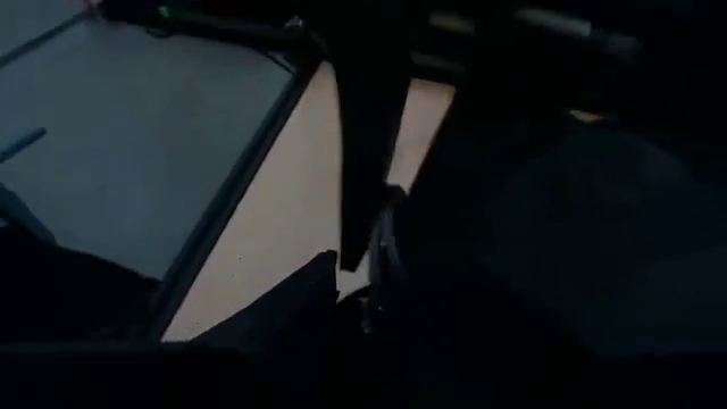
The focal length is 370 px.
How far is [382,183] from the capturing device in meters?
0.101

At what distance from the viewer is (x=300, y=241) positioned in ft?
0.905

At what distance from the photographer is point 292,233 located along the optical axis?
280 millimetres

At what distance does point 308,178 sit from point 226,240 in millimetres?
85

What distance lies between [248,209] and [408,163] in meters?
0.145

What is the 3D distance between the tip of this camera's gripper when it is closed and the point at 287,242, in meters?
0.178

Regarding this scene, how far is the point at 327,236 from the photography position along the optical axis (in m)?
0.280

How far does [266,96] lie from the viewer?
385mm

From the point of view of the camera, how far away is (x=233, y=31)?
43.2cm

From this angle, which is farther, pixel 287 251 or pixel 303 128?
pixel 303 128

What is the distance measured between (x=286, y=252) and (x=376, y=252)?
17.8cm

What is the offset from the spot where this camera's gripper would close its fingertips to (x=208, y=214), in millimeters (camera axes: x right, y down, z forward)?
(-131, -12, 176)

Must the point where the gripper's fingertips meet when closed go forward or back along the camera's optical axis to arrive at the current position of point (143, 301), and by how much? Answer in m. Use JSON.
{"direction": "forward", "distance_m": 0.128}

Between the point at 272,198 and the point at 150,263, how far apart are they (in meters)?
0.098

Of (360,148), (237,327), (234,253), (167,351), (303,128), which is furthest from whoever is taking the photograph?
(303,128)

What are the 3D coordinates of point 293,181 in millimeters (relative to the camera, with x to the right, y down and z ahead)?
(-60, -21, 313)

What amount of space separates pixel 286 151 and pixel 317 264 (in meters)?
0.255

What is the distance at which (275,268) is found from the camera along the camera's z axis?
260 mm

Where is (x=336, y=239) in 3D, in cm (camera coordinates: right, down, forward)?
(-2.1, 2.5, 28.0)

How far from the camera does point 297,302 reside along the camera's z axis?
73 mm

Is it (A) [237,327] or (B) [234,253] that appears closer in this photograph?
(A) [237,327]

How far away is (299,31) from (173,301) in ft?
1.065

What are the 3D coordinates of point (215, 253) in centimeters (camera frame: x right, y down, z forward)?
(-10.6, 3.4, 26.3)

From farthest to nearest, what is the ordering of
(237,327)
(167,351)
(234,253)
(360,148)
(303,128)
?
(303,128) → (234,253) → (360,148) → (237,327) → (167,351)

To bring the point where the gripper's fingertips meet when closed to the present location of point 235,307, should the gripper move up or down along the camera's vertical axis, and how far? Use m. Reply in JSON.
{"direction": "down", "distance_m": 0.047}

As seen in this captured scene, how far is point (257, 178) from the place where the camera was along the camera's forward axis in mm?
312
